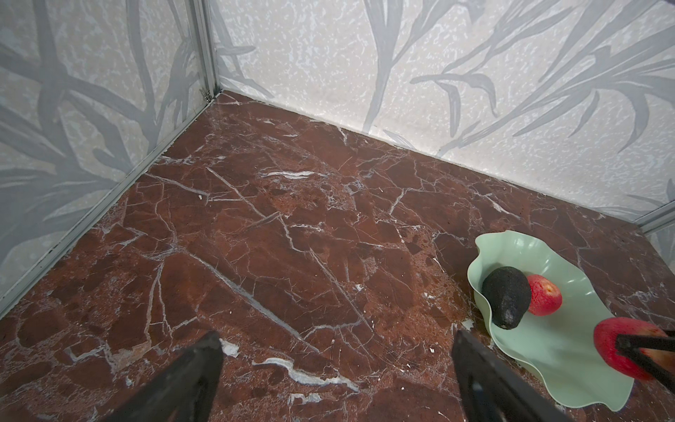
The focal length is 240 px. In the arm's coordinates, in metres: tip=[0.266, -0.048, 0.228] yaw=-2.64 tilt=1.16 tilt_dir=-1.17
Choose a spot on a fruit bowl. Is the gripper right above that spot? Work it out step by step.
Fruit bowl: pixel (549, 343)
Going straight down, the gripper lands at: (284, 392)
Error right in the picture ≈ 0.394 m
Error up in the picture ≈ 0.060 m
Picture right, in the arm's axes = (cos(yaw), sin(yaw)) = (cos(-2.64), sin(-2.64)) = (-0.877, -0.481)
Picture up, in the arm's axes = (-sin(yaw), cos(yaw)) = (0.481, -0.877)
Move = error right · picture right + error up · picture up = 0.394 · (-0.877, -0.481) + 0.060 · (0.481, -0.877) = (-0.317, -0.242) m
Goal = tip + move = (0.266, -0.048) + (-0.317, -0.242) = (-0.051, -0.290) m
Distance to move = √((-0.317)² + (-0.242)²) = 0.399 m
Lined up (within 0.02 m)? 0.399 ≥ 0.02, so no
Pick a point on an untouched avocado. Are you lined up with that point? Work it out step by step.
Untouched avocado: pixel (507, 292)
Going straight down, the gripper lands at: (284, 392)
Error right in the picture ≈ 0.299 m
Error up in the picture ≈ 0.109 m
Picture right, in the arm's axes = (cos(yaw), sin(yaw)) = (cos(-2.64), sin(-2.64)) = (-0.877, -0.481)
Picture up, in the arm's axes = (-sin(yaw), cos(yaw)) = (0.481, -0.877)
Move = error right · picture right + error up · picture up = 0.299 · (-0.877, -0.481) + 0.109 · (0.481, -0.877) = (-0.210, -0.239) m
Goal = tip + move = (0.266, -0.048) + (-0.210, -0.239) = (0.056, -0.287) m
Distance to move = √((-0.210)² + (-0.239)²) = 0.318 m
Lined up (within 0.02 m)? 0.318 ≥ 0.02, so no
